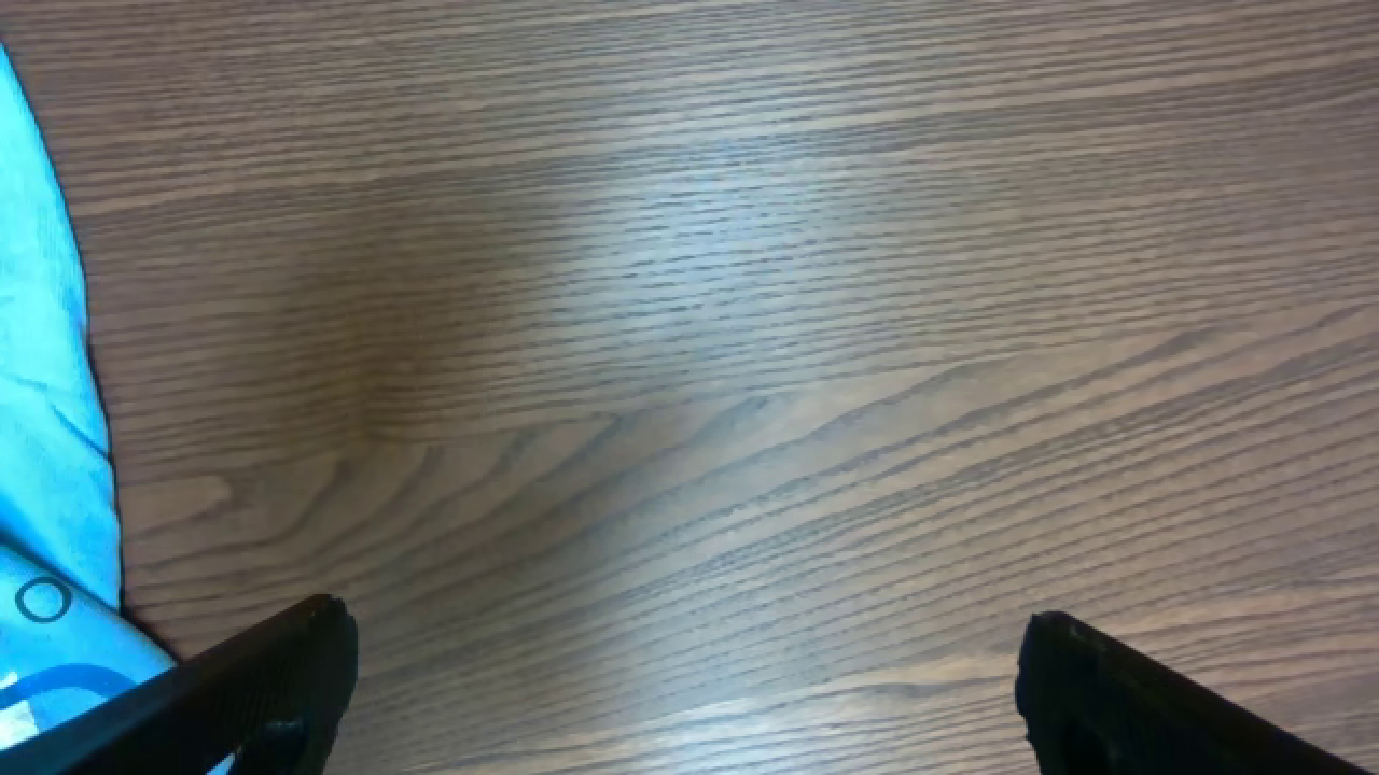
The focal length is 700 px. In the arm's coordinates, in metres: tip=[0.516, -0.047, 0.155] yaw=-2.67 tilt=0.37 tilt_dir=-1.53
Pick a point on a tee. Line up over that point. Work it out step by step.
Tee: pixel (44, 433)
Where the gripper would land: (618, 428)
Offset right in the picture ≈ -0.181 m
Offset up in the picture ≈ 0.001 m
Picture right, in the arm's axes = (cos(yaw), sin(yaw)) = (cos(-2.67), sin(-2.67)) = (-0.891, -0.454)
Picture up, in the arm's axes = (-sin(yaw), cos(yaw)) = (0.454, -0.891)
Move = offset right · picture right + offset up · picture up = -0.181 · (-0.891, -0.454) + 0.001 · (0.454, -0.891) = (0.162, 0.081) m
Target = tip + move = (0.516, -0.047) + (0.162, 0.081) = (0.678, 0.034) m
Distance to move = √(0.162² + 0.081²) = 0.181 m
Already lined up (within 0.02 m)? 0.181 ≥ 0.02, so no
